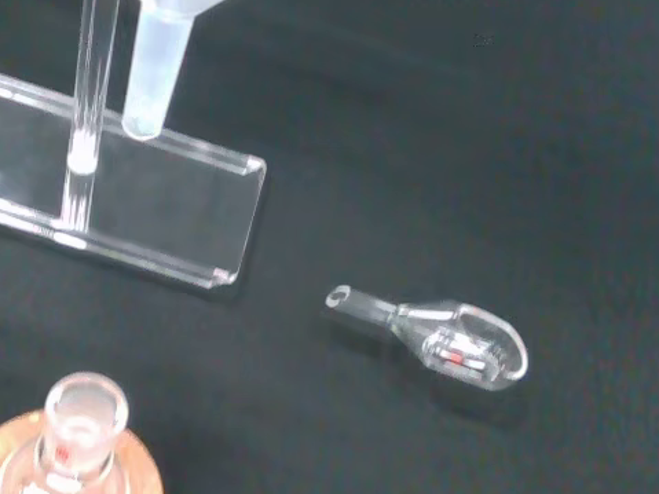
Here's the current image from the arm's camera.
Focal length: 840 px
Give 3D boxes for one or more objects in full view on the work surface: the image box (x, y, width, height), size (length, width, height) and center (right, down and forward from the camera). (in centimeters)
- clear pear-shaped flask: [326, 285, 202, 106]; [10.3, 3.2, 2.3]; [4.9, 4.6, 44.3] cm

